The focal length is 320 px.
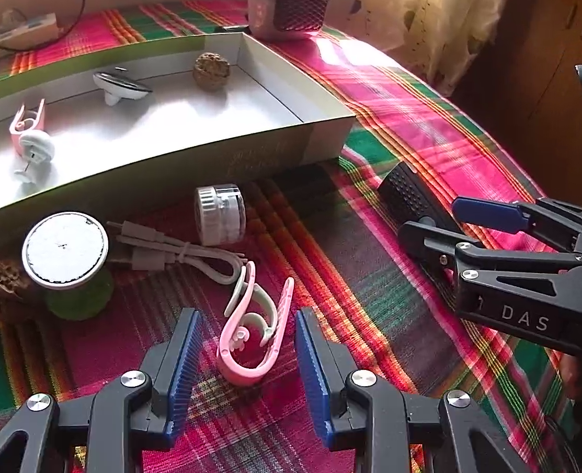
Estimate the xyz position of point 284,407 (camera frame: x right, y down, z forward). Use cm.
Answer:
(-0.1, 6.6, 11.3)

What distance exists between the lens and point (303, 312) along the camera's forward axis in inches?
4.49

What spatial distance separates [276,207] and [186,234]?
51 mm

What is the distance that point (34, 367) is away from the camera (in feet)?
0.296

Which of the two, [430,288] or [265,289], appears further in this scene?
[430,288]

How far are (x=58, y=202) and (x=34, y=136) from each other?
2.56 inches

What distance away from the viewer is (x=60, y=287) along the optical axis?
0.278 feet

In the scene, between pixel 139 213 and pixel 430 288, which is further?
pixel 430 288

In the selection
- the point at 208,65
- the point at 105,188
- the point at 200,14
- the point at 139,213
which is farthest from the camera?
the point at 200,14

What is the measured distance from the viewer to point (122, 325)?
114 millimetres

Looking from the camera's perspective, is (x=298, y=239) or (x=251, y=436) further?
(x=298, y=239)

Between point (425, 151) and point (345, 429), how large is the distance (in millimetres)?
251

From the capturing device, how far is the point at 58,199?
0.344ft

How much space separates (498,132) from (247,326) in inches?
36.93

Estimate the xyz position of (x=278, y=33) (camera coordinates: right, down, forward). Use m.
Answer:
(-0.007, -0.240, 0.329)

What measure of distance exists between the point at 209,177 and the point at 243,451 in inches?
4.87

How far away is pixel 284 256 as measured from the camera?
0.156 metres

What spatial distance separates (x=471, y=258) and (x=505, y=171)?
0.807ft

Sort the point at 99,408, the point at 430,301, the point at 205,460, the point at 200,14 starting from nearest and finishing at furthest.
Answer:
the point at 99,408, the point at 205,460, the point at 430,301, the point at 200,14

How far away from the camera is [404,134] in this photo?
0.879ft

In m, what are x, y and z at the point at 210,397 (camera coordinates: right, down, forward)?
(-0.028, 0.061, 0.108)

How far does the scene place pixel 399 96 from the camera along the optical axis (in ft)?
1.074

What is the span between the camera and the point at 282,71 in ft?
0.742
